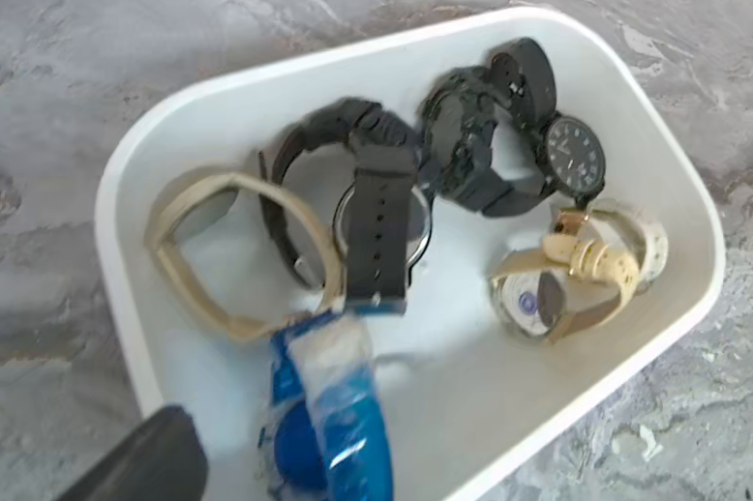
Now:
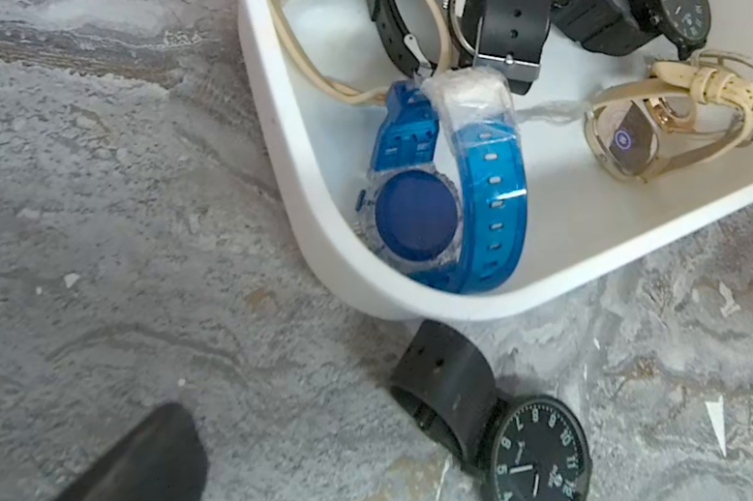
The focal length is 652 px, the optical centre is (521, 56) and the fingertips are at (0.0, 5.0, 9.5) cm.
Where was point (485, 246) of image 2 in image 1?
out of view
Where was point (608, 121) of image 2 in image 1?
[511, 289]
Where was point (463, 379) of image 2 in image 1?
out of view
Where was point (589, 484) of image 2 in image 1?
out of view
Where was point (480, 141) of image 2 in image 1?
[339, 405]
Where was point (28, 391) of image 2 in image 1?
out of view
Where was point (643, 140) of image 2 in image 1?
[549, 300]
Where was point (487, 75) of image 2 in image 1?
[348, 327]
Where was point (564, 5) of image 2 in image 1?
[457, 186]
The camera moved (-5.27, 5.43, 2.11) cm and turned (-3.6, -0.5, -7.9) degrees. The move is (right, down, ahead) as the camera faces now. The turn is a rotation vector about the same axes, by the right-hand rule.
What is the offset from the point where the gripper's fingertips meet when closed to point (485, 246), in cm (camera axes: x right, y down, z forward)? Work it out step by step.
In image 1: out of view, so can't triangulate
Estimated depth ≈ 17.7 cm
Right of the camera ≈ -1.0 cm
Down from the camera ≈ 4.8 cm
From the fingertips = (right, down, depth) - fingertips = (-1.0, 4.8, 17.7) - (0.0, 5.0, 9.5) = (-1.0, -0.2, 8.2) cm
If I closed now, would that point be between the fingertips? no
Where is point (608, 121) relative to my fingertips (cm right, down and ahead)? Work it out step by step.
In image 1: (511, 289)
Lens distortion: small, but non-square pixels can throw off triangulation
Estimated depth ≈ 29.1 cm
Right of the camera ≈ 3.9 cm
Down from the camera ≈ 2.7 cm
From the fingertips = (right, down, depth) - fingertips = (3.9, 2.7, 29.1) - (0.0, 5.0, 9.5) = (3.9, -2.3, 19.6) cm
If I closed now, would that point be between the fingertips? no
